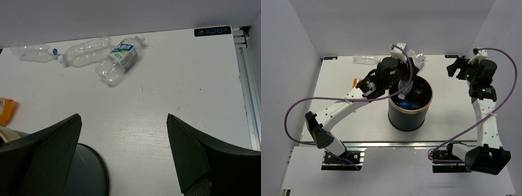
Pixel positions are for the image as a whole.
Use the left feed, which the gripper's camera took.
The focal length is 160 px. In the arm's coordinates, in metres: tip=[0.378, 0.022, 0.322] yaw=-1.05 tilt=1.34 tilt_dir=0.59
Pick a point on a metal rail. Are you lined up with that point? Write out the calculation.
Metal rail: at (244, 81)
Spot straight below the gripper: (157, 155)
Error right in the image ≈ 0.256 m
Error up in the image ≈ 0.193 m
Image right, in the arm's axes = (cos(yaw), sin(yaw)) = (cos(-1.05), sin(-1.05)) = (0.498, -0.867)
Image up, in the arm's axes = (-sin(yaw), cos(yaw)) = (0.867, 0.498)
Move = error right * image right + error up * image up = 0.256 * (0.498, -0.867) + 0.193 * (0.867, 0.498) = (0.295, -0.126) m
Target = tip + move = (0.378, 0.022) + (0.295, -0.126) = (0.673, -0.104) m
Length of the move = sqrt(0.295^2 + (-0.126)^2) = 0.321 m
Lined up (within 0.02 m)? 0.321 >= 0.02, so no
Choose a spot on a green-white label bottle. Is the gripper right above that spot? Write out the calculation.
Green-white label bottle: at (119, 58)
Spot straight below the gripper: (157, 155)
Error right in the image ≈ -0.088 m
Error up in the image ≈ 0.278 m
Image right, in the arm's axes = (cos(yaw), sin(yaw)) = (cos(-1.05), sin(-1.05)) = (0.498, -0.867)
Image up, in the arm's axes = (-sin(yaw), cos(yaw)) = (0.867, 0.498)
Move = error right * image right + error up * image up = -0.088 * (0.498, -0.867) + 0.278 * (0.867, 0.498) = (0.197, 0.215) m
Target = tip + move = (0.378, 0.022) + (0.197, 0.215) = (0.575, 0.237) m
Length of the move = sqrt(0.197^2 + 0.215^2) = 0.292 m
Lined up (within 0.02 m)? 0.292 >= 0.02, so no
